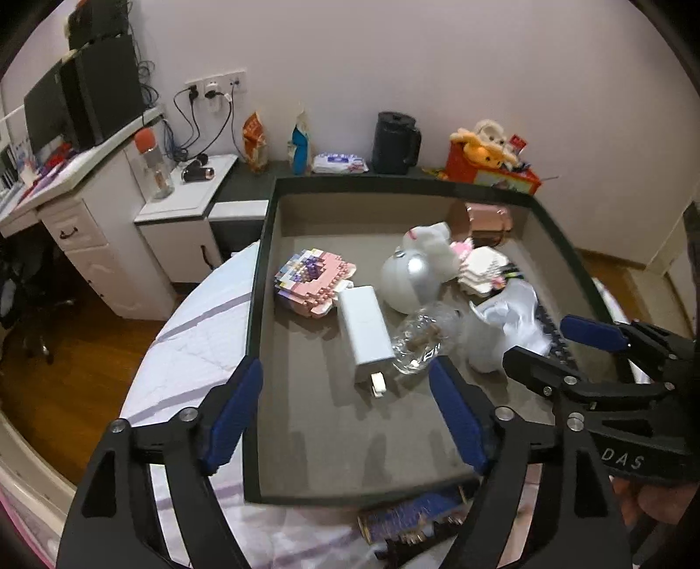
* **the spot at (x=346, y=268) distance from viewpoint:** 19.4 centimeters
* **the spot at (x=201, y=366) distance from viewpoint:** 17.0 centimeters
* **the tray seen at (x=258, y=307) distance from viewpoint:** 15.0 centimeters
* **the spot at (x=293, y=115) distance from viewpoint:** 82.5 centimeters
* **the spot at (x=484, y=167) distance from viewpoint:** 73.6 centimeters
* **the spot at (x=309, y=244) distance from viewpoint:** 24.4 centimeters
